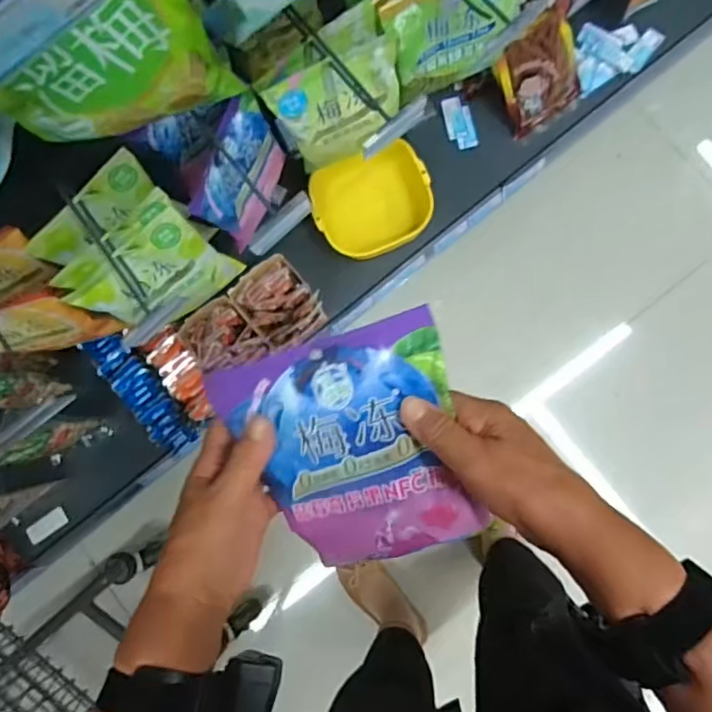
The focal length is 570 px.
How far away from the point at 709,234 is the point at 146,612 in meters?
1.41

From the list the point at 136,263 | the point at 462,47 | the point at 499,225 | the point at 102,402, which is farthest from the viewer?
the point at 499,225

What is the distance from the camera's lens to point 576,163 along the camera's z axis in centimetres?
132.7

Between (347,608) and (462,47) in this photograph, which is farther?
(347,608)

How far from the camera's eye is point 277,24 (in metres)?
0.79

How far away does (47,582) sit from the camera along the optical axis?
43.82 inches

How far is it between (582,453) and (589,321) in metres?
0.50

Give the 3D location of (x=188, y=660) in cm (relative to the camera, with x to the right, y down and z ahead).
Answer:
(-10.3, 18.8, 34.9)

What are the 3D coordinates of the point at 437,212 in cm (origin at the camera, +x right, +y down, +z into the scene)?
(16.4, -28.8, 113.8)

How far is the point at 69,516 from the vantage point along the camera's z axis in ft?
3.74

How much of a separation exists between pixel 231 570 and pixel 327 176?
0.87 metres

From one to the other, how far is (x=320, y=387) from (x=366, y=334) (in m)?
0.05

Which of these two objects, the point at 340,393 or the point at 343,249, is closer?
the point at 340,393

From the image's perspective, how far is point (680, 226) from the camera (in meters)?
1.32

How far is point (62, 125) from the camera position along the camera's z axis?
0.48 metres

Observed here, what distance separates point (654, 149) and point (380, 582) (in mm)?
1130

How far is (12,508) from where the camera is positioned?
1.06 metres

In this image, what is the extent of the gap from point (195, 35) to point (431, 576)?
1124mm

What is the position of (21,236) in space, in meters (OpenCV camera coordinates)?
(-0.418, -0.149, 0.706)

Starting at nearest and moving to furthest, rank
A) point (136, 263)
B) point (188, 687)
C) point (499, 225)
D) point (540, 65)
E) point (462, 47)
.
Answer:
point (188, 687), point (136, 263), point (462, 47), point (540, 65), point (499, 225)

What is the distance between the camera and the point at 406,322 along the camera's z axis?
37.0 centimetres

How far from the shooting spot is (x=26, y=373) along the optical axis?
105.4 centimetres

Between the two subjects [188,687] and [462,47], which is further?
[462,47]
